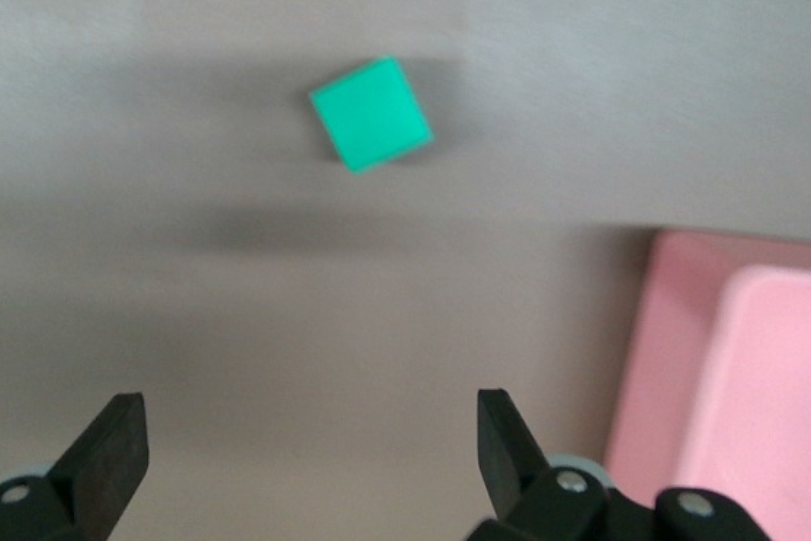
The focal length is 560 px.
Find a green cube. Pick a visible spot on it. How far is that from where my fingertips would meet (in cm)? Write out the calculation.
Where the fingertips would meet: pixel (312, 399), depth ≈ 16.4 cm
Green cube: pixel (369, 112), depth ≈ 30.0 cm
Forward = object depth − fingertip depth = 30.0 − 16.4 = 13.6 cm
Right of the fingertips ≈ 2.2 cm
Down from the fingertips ≈ -10.3 cm
Total distance = √(forward² + right² + down²) = √(13.6² + 2.2² + (-10.3)²) = 17.2 cm
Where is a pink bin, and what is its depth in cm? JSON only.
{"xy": [715, 394], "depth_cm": 26.3}
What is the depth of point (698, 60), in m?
0.320
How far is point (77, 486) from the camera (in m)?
0.113
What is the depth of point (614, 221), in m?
0.346
